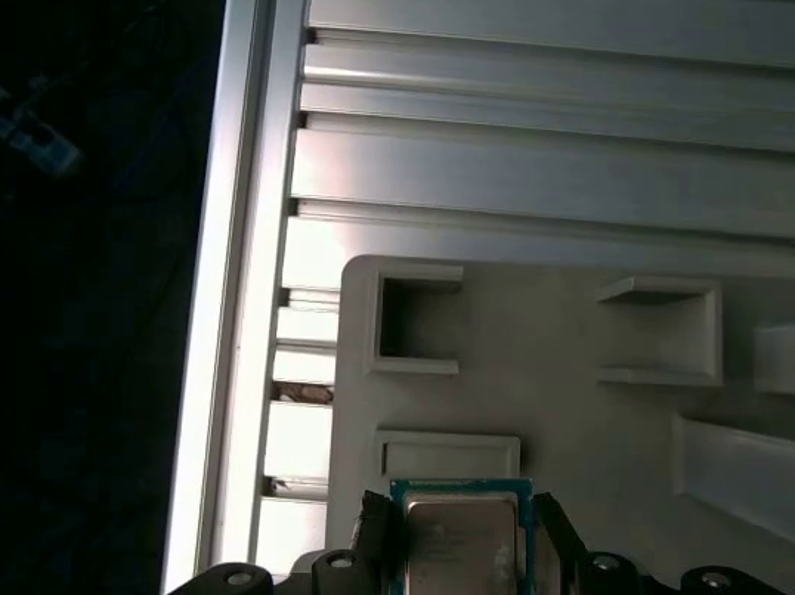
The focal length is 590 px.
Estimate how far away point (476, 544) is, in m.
0.150
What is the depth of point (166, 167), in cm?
110.6
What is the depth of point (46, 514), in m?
1.041
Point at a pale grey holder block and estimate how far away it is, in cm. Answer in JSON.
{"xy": [665, 322], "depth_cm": 23.9}
